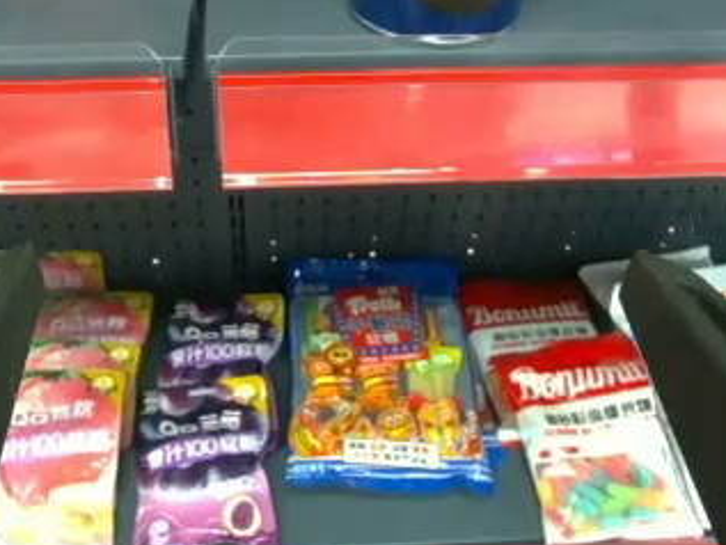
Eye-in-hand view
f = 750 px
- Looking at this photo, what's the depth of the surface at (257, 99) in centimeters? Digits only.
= 25.4
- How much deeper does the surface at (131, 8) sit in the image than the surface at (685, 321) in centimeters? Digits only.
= 16.5
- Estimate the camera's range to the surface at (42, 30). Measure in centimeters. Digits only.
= 26.3
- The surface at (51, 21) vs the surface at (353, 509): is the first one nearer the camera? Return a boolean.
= True
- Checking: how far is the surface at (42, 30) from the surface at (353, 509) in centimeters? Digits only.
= 43.2
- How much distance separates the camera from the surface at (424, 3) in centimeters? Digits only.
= 26.1
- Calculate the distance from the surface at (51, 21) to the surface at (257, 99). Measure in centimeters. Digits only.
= 8.8
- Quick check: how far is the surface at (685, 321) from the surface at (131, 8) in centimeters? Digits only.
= 24.1
